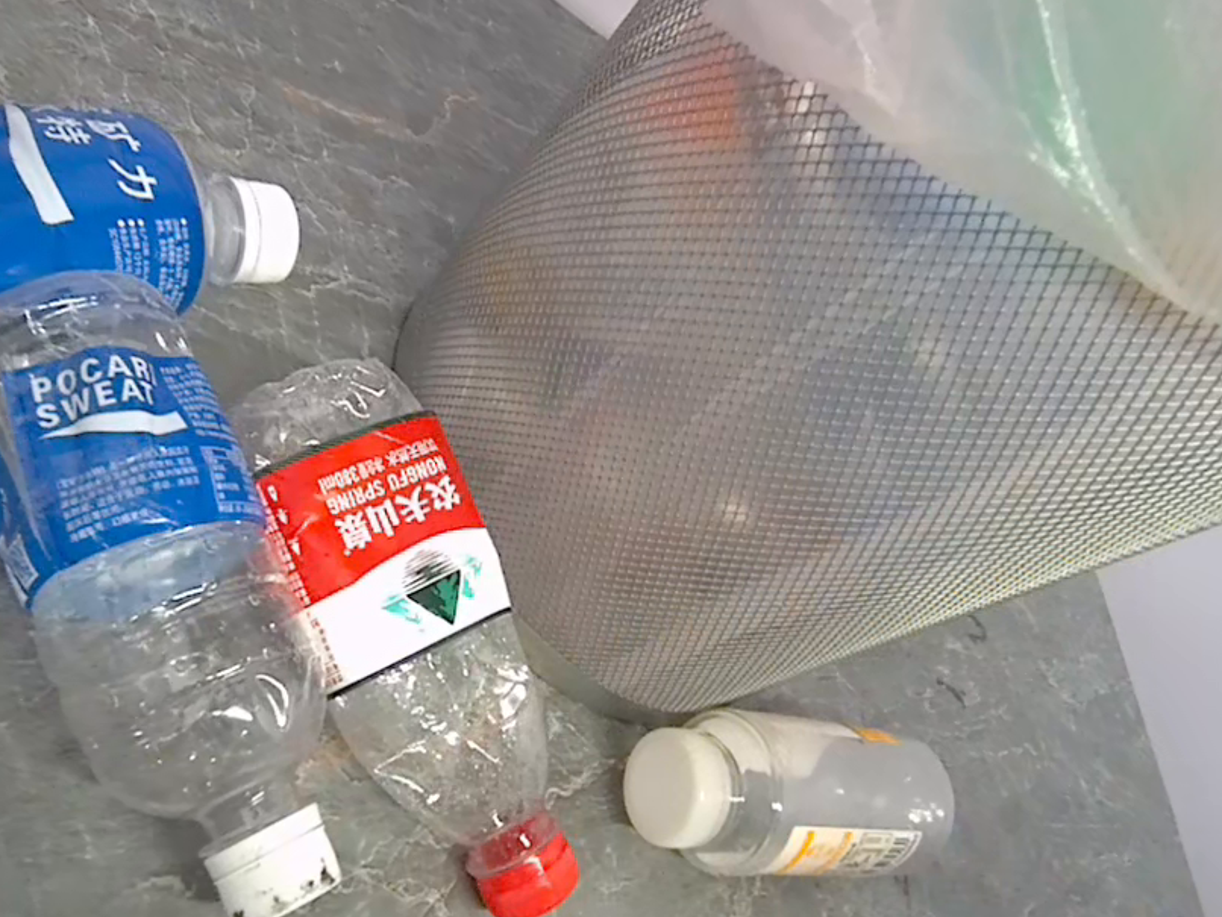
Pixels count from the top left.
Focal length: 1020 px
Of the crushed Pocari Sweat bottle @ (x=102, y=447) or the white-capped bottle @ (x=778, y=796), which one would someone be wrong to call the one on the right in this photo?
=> The crushed Pocari Sweat bottle
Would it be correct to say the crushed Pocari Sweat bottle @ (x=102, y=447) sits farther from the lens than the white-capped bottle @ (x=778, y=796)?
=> No
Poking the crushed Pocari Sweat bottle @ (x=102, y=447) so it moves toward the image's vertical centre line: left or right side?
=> Left
